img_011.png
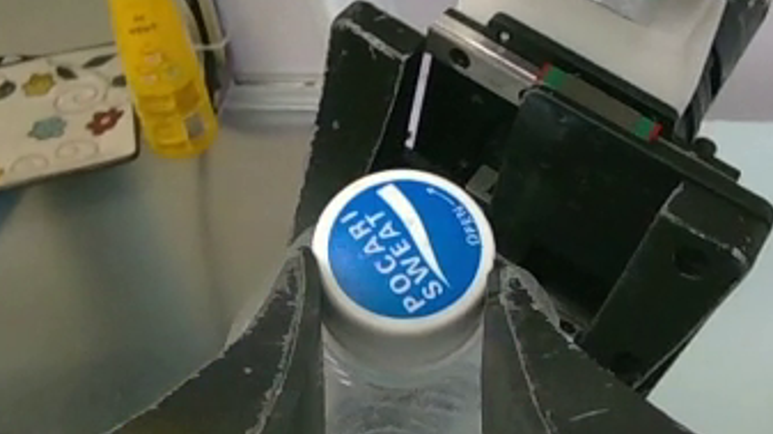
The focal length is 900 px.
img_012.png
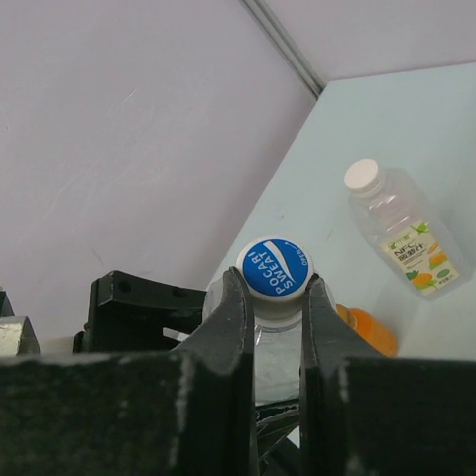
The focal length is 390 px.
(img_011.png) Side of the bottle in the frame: left.
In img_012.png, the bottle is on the right.
